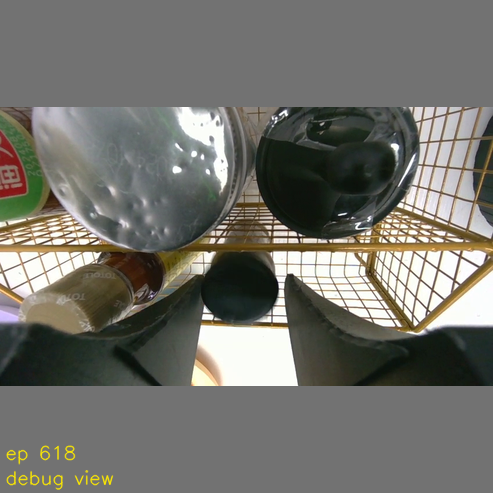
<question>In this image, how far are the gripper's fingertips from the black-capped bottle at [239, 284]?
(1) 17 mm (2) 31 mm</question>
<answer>(2) 31 mm</answer>
